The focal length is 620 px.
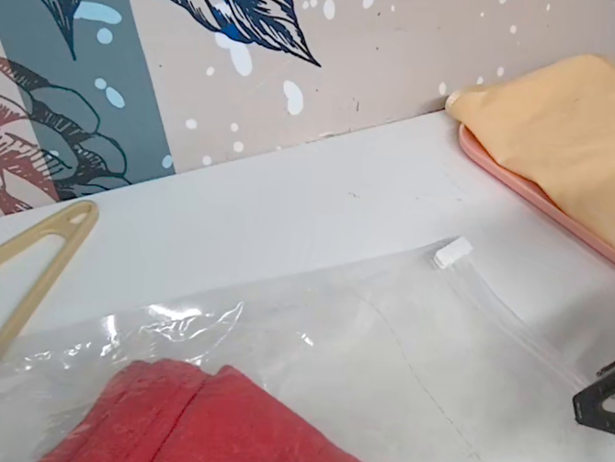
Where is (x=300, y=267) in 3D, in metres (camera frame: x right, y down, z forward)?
(-0.001, 0.027, 0.471)

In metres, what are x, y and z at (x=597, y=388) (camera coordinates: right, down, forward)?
(0.150, 0.075, 0.291)

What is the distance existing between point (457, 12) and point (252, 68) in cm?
21.5

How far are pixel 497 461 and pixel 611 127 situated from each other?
15.81 inches

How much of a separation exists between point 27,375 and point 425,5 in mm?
444

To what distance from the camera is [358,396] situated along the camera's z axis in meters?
0.388

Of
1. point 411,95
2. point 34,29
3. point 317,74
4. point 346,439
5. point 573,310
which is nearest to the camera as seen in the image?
point 346,439

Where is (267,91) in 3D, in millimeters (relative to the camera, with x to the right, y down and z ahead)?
(-27, -109, 587)

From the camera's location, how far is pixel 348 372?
403 millimetres

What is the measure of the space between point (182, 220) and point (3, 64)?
0.466ft

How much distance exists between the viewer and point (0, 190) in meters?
0.532

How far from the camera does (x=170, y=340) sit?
42.3cm

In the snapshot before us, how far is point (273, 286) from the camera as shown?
457 mm

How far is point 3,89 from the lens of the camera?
505 mm

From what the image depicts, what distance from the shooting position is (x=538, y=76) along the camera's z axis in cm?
65.8

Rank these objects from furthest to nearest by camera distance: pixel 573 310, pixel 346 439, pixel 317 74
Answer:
pixel 317 74 > pixel 573 310 > pixel 346 439

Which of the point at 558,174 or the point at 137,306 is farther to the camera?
the point at 558,174

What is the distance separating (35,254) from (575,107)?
503 mm

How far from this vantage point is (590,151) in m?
0.575

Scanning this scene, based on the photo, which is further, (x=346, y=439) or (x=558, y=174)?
(x=558, y=174)

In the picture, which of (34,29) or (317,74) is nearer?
(34,29)

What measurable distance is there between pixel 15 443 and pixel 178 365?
0.109 metres

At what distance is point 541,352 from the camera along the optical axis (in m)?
0.409
